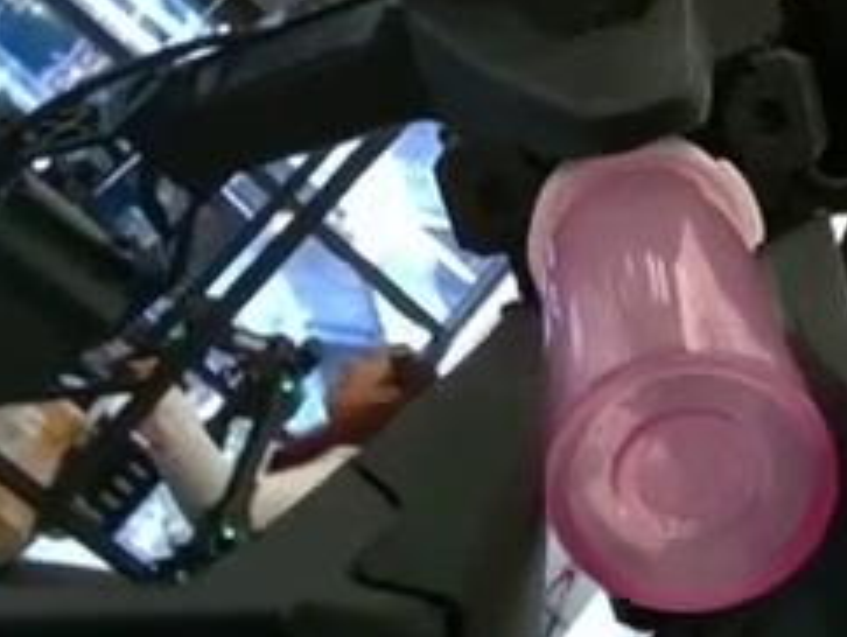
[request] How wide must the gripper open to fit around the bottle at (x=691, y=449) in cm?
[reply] Roughly 2.0cm
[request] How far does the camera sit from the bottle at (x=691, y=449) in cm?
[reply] Roughly 9.0cm
